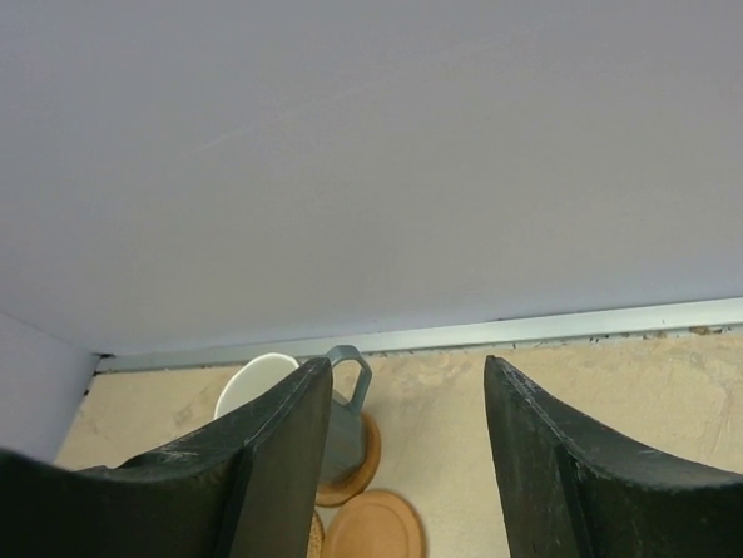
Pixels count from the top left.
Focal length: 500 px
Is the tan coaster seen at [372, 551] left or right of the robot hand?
left
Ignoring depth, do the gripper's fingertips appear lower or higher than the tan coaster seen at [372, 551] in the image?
higher
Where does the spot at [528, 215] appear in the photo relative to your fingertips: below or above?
above
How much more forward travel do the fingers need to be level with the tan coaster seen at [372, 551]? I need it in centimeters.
1.7 centimeters
